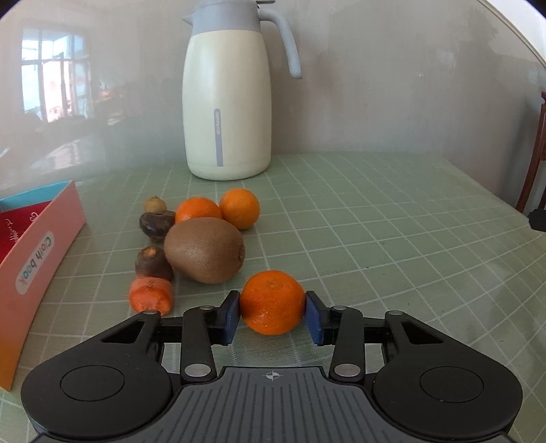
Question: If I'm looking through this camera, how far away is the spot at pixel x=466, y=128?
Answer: 49.4cm.

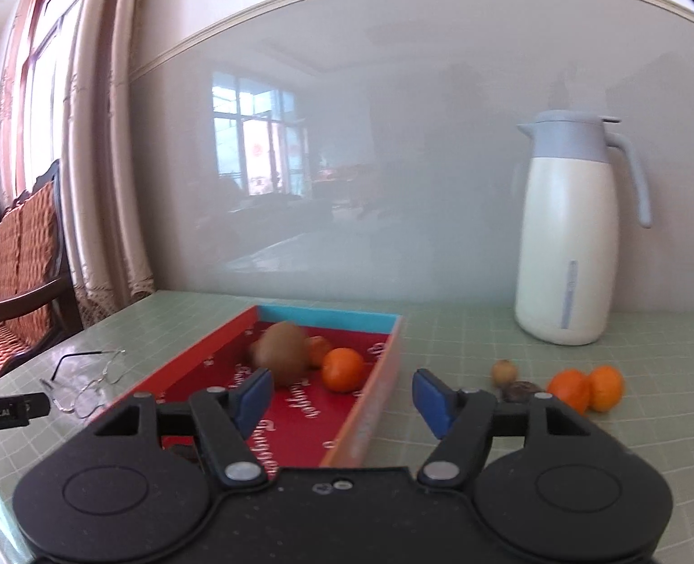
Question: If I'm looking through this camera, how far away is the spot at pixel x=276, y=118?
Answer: 50.7cm.

